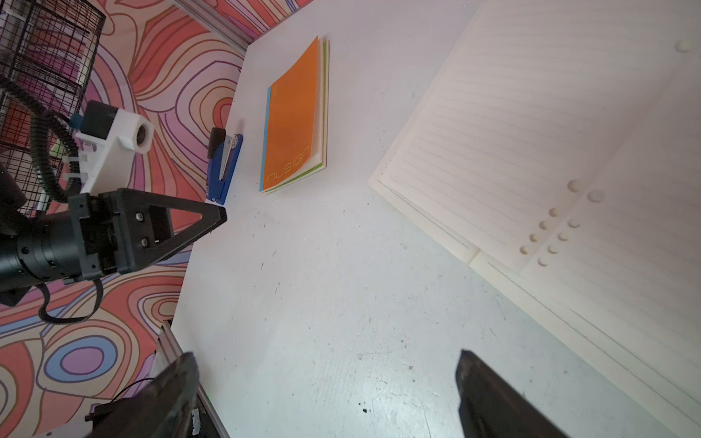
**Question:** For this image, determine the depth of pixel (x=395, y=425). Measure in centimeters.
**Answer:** Approximately 23.9 cm.

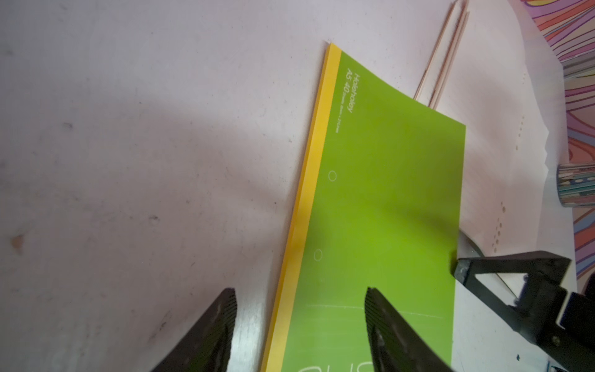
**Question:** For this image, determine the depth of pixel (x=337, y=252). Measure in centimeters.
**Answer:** Approximately 13.5 cm.

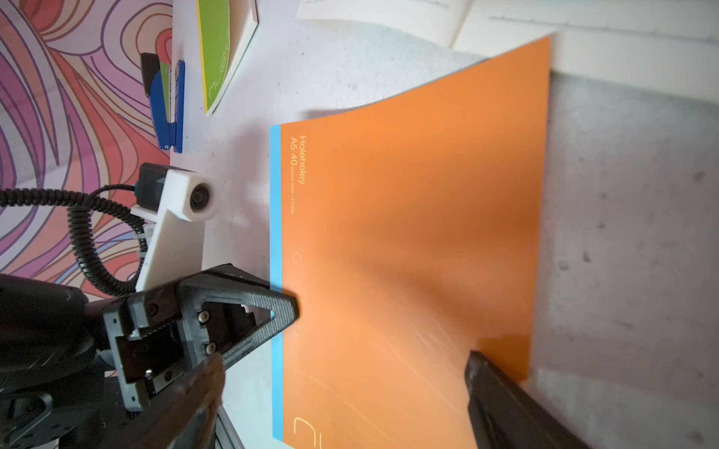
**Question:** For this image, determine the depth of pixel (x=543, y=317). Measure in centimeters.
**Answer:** Approximately 8.6 cm.

